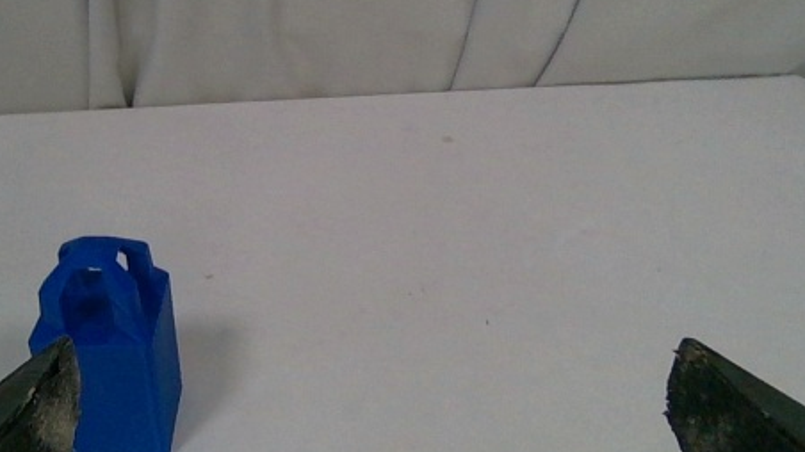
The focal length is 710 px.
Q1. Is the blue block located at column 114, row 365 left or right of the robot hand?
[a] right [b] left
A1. b

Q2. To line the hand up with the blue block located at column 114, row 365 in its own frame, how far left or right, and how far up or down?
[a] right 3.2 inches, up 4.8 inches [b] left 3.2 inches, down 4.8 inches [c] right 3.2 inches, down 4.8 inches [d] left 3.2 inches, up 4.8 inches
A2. b

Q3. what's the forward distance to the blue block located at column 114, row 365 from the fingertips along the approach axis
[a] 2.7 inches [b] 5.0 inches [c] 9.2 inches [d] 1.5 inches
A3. b

